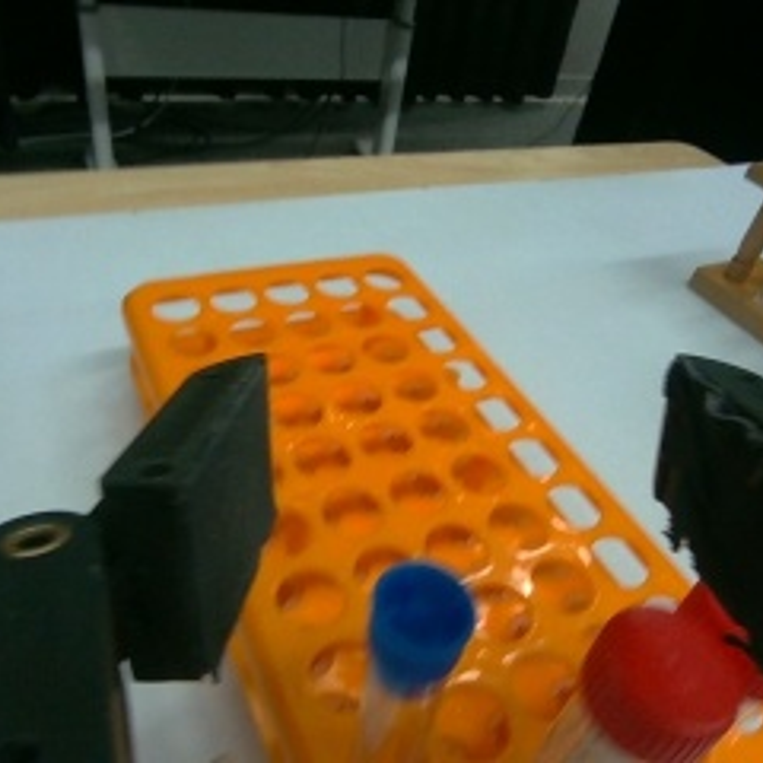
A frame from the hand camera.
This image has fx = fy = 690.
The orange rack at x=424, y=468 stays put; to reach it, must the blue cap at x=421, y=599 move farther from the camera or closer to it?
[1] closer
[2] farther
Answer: 2
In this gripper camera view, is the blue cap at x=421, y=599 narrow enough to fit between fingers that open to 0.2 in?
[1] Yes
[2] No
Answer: 2
